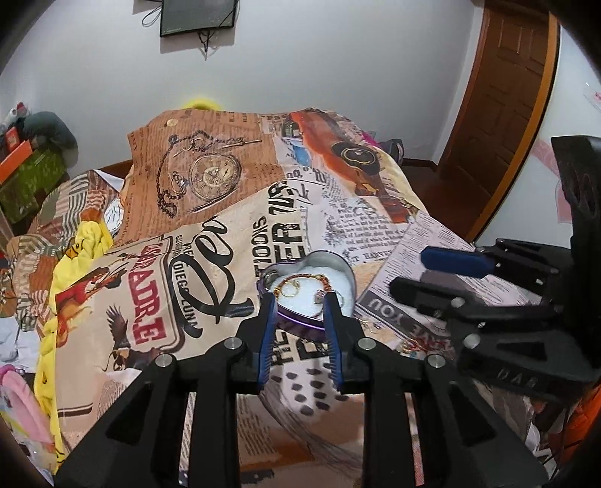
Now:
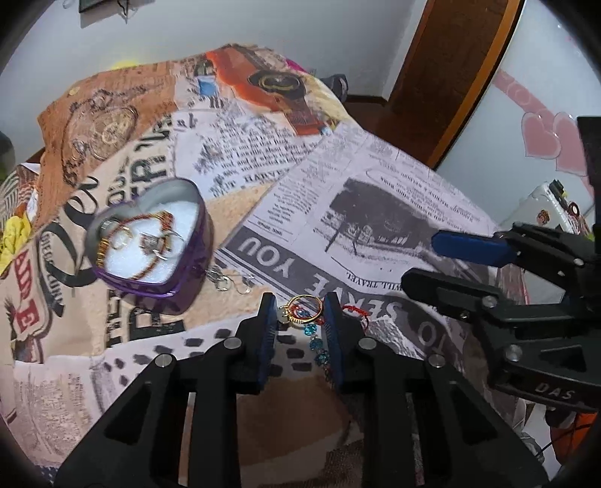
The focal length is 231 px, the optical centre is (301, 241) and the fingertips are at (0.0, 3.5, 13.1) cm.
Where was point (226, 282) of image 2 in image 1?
[363, 325]
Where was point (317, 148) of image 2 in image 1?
[406, 234]
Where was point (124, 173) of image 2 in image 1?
[265, 232]
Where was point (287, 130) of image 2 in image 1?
[385, 217]
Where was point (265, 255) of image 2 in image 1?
[385, 310]
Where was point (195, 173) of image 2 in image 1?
[327, 244]
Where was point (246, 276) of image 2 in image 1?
[375, 323]
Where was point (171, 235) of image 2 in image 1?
[336, 293]
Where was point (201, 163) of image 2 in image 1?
[329, 236]
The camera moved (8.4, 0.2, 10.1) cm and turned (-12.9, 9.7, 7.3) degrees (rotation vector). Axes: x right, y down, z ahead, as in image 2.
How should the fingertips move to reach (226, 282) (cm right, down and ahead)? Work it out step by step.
In image 1: (363, 325)
Lens distortion: too large to triangulate
Depth ≈ 14.9 cm
Right of the camera ≈ -5.0 cm
Down from the camera ≈ 2.8 cm
From the fingertips = (right, down, depth) − fingertips = (-5.0, 2.8, 14.9) − (0.0, 3.5, 13.1) = (-5.0, -0.7, 1.8) cm
Would closing now pinch that exact spot? no
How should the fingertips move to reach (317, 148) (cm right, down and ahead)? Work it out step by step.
In image 1: (406, 234)
Lens distortion: too large to triangulate
Depth ≈ 25.6 cm
Right of the camera ≈ 1.9 cm
Down from the camera ≈ -11.0 cm
From the fingertips = (right, down, depth) − fingertips = (1.9, -11.0, 25.6) − (0.0, 3.5, 13.1) = (1.9, -14.5, 12.5) cm
Would closing now pinch that exact spot? no
